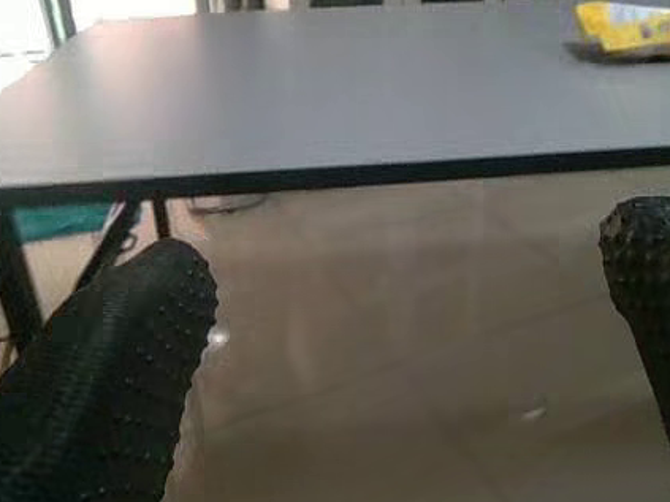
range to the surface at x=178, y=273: 4 inches
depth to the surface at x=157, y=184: 18 inches
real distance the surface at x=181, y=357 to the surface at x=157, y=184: 15 inches
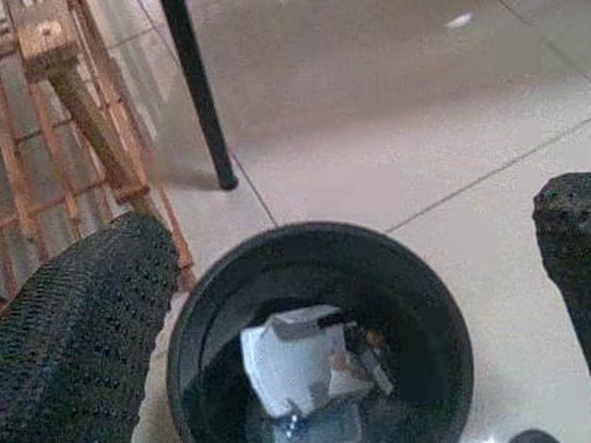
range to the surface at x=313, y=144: 33 inches
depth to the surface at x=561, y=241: 4 inches
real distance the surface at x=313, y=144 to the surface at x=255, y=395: 15 inches
